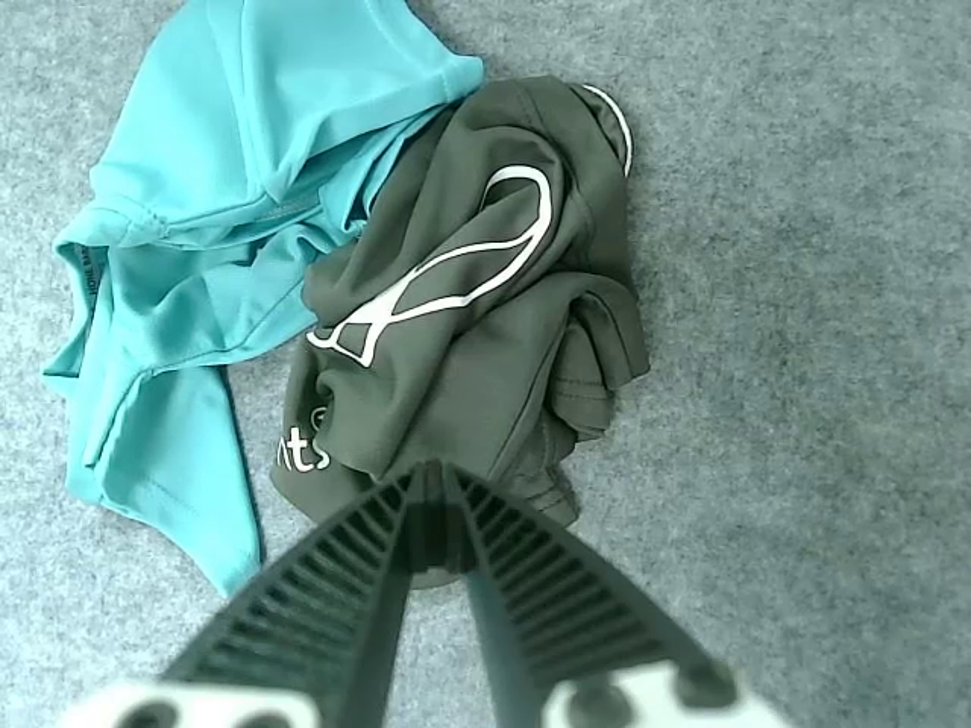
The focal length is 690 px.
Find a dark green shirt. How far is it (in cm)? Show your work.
Location: (486, 319)
Edge pixels: (305, 296), (636, 302)
Size in the image = √((636 - 305)² + (302 - 296)²) = 331 px
True size ≈ 11.5 cm
Distance from the camera = focal length · true size / size in the image = 690 · 11.5 / 331 = 24.0 cm
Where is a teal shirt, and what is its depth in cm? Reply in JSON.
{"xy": [229, 197], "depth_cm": 23.6}
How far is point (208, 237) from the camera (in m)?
0.247
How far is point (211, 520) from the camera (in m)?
0.258
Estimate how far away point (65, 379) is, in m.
0.260
